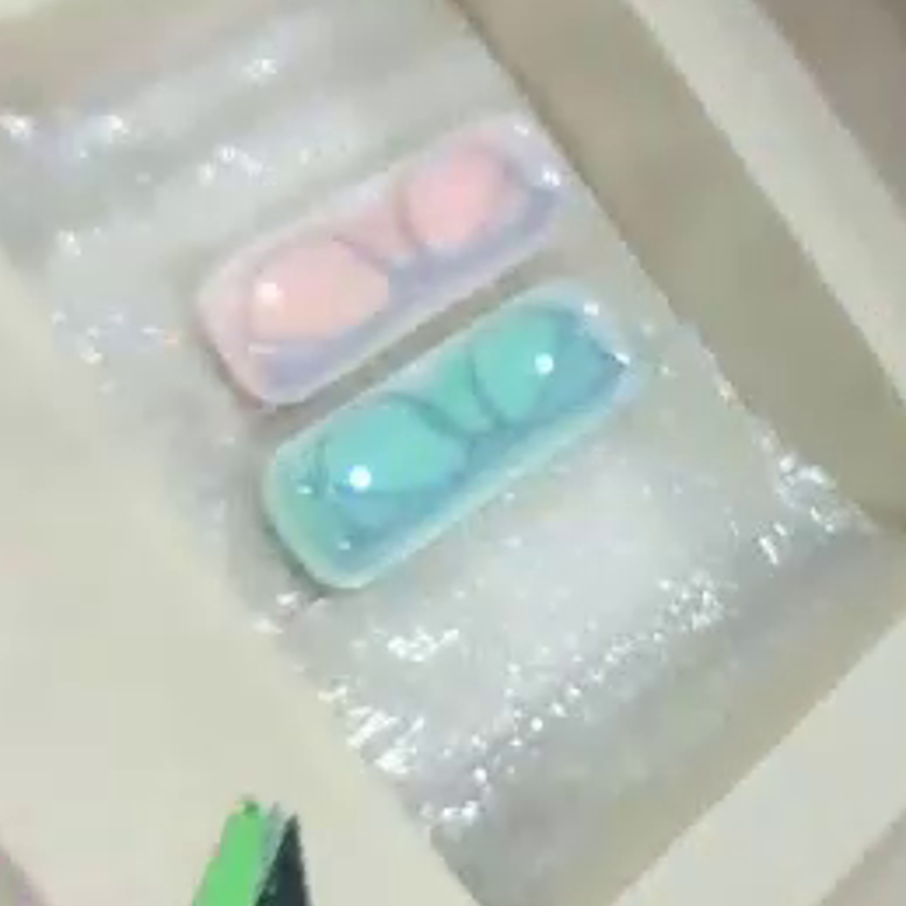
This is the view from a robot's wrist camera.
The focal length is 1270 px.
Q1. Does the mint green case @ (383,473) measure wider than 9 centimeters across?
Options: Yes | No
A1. No

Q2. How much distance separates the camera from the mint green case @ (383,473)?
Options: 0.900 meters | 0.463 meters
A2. 0.463 meters

